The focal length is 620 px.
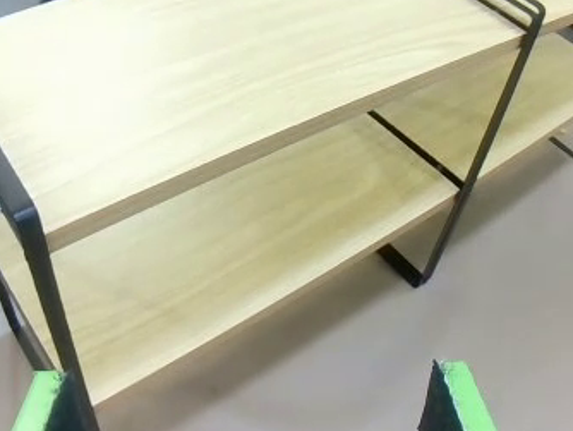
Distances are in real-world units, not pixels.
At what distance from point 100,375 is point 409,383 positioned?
0.34 metres

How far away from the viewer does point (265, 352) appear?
0.63 m

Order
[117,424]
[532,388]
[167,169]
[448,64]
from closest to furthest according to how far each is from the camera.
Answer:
[167,169] → [448,64] → [117,424] → [532,388]

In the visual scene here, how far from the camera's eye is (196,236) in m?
0.52

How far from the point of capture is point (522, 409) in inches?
24.20

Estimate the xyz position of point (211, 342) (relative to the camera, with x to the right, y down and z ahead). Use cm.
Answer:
(-5.6, 9.6, 46.1)

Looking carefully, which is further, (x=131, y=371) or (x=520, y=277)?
(x=520, y=277)

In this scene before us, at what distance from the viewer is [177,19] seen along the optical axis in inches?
15.85

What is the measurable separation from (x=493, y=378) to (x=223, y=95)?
18.09 inches

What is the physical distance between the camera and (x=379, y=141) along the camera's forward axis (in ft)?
2.06

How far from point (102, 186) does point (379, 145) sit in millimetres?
384

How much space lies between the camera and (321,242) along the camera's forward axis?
531 millimetres

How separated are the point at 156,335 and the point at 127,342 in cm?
2.3

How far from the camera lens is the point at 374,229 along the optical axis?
54.8 cm

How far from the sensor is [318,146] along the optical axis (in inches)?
24.11

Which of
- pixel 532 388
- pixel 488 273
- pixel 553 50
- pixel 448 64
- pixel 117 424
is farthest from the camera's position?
pixel 553 50

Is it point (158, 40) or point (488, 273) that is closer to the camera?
point (158, 40)

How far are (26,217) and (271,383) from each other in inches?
15.88

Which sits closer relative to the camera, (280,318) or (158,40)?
(158,40)

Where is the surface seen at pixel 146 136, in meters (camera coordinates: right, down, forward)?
(-0.073, -0.042, 0.321)

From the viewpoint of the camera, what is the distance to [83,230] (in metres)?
0.28

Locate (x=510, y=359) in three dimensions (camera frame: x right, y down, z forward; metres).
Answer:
(0.252, 0.161, 0.656)

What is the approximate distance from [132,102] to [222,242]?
0.664ft
